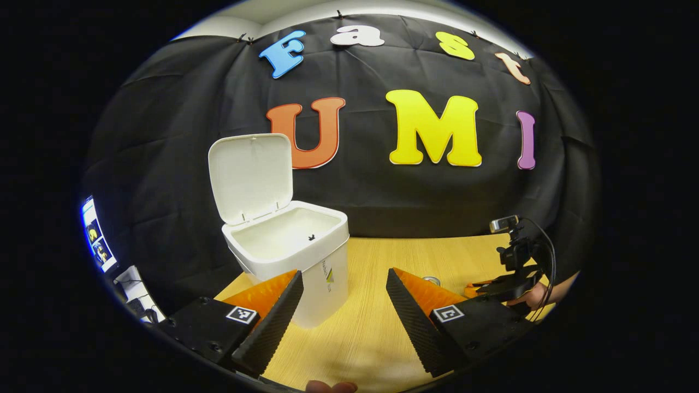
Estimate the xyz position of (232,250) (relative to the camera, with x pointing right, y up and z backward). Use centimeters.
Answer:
(-20.9, -10.1, -25.4)

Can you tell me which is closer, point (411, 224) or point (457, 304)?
point (457, 304)

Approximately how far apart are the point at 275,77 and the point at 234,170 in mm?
610

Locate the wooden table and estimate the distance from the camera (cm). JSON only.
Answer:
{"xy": [371, 332], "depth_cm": 29.6}

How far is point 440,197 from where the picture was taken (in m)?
0.575

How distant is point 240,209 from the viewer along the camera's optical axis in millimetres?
307

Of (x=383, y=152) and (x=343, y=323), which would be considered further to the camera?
(x=383, y=152)

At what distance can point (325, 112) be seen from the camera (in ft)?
1.825

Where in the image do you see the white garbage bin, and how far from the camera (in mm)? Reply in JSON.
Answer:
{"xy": [289, 262], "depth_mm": 217}

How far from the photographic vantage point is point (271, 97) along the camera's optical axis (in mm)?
561

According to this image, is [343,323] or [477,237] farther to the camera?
[477,237]

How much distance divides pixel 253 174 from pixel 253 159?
3.6 centimetres

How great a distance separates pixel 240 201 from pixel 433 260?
0.631 metres

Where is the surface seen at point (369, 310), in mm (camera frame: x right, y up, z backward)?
(54, -323, -369)

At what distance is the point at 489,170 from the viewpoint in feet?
1.603

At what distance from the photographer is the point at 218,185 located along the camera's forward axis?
9.94 inches

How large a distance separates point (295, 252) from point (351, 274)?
0.362m

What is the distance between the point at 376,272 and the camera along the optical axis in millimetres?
528

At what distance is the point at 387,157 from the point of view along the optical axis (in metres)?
0.567
